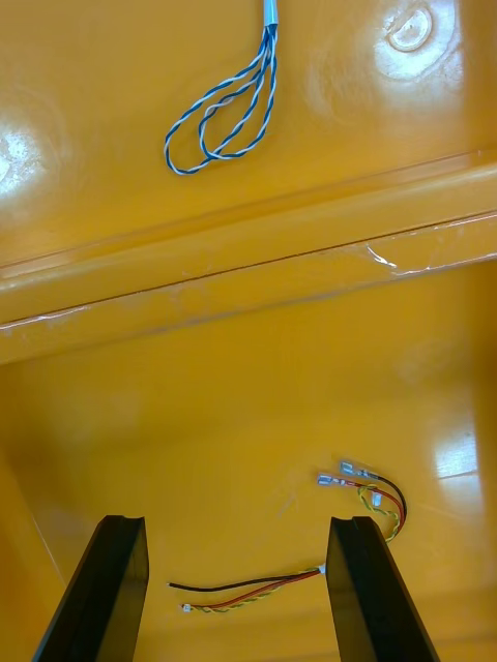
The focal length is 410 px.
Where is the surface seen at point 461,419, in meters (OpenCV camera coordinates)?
(0.124, 0.050, 0.228)

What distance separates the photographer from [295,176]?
0.631ft

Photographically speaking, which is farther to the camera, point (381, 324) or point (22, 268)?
point (381, 324)

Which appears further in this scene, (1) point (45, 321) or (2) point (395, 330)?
(2) point (395, 330)

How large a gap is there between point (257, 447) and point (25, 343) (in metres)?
0.14

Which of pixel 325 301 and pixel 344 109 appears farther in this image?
pixel 325 301

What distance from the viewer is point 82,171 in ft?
0.64

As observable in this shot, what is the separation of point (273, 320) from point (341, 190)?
7.1 cm

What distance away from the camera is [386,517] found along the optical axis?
249mm

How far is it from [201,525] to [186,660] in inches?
4.87

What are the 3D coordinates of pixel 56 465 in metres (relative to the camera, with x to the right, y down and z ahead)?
(-0.111, 0.082, 0.246)

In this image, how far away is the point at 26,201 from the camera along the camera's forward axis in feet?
0.66

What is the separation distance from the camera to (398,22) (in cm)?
17.2

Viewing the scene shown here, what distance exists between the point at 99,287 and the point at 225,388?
4.04 inches

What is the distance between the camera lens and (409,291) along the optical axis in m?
0.21

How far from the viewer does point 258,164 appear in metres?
0.19

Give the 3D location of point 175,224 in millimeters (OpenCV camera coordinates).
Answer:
(-31, -51, 198)

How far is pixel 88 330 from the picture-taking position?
0.497 ft

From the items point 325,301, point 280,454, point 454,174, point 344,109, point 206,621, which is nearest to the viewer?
point 454,174

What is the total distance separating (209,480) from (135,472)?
0.04m

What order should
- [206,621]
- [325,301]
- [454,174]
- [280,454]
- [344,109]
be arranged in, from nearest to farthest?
[454,174] < [344,109] < [325,301] < [280,454] < [206,621]

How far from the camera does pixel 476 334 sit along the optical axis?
21.3 cm

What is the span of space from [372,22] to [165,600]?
350mm
